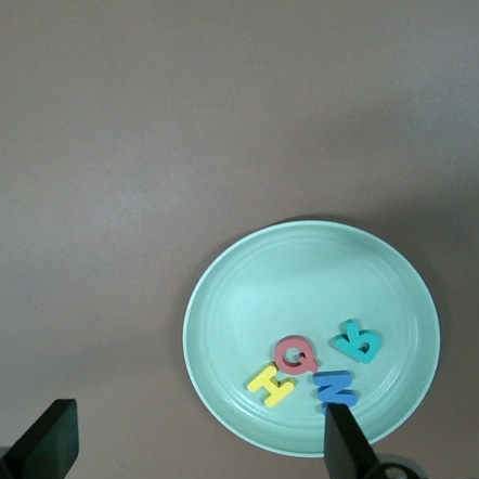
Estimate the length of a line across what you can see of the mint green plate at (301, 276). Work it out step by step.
Physical span ≈ 19.8 cm
Edge pixels: (187, 370), (432, 304)
Span in pixels = √((432 − 187)² + (370 − 304)²) = 254 px
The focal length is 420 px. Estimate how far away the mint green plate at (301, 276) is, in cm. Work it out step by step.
Distance = focal length × physical span ÷ span in pixels = 420 × 19.8 ÷ 254 = 32.7 cm
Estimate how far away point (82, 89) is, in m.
0.335
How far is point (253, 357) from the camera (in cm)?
36.2
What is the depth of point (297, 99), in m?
0.319
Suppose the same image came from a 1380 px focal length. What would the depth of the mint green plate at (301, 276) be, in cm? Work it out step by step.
Distance = focal length × physical span ÷ span in pixels = 1380 × 19.8 ÷ 254 = 107.6 cm
